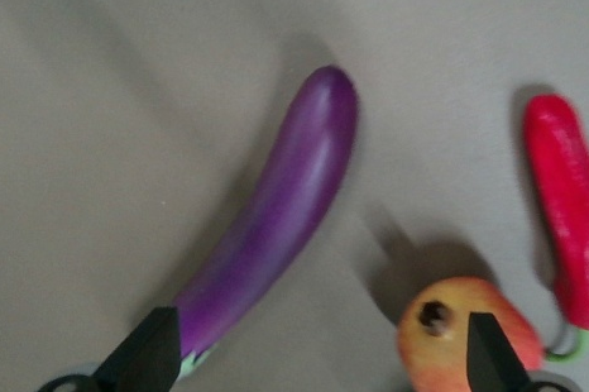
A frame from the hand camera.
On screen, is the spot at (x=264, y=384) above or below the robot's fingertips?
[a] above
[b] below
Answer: [b]
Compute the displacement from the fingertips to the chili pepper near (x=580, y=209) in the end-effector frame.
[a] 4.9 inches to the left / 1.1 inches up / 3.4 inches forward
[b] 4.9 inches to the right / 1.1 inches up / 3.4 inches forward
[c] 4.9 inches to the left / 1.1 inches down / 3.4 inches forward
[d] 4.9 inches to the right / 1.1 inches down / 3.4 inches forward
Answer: [b]
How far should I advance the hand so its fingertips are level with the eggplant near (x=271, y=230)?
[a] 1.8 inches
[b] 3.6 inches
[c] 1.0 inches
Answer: [b]
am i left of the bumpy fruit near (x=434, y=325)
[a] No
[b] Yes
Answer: [b]
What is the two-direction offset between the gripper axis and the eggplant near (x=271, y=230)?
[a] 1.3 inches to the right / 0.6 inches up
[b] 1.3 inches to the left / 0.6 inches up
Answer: [b]
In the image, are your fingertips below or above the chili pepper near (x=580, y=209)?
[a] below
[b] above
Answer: [a]
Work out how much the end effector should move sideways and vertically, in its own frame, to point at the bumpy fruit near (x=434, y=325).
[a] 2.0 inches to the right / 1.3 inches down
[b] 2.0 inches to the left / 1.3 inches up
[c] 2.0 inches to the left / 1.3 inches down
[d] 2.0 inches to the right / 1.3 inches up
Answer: [a]
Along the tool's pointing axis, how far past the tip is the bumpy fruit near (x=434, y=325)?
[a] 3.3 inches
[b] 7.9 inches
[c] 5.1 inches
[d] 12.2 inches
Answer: [a]
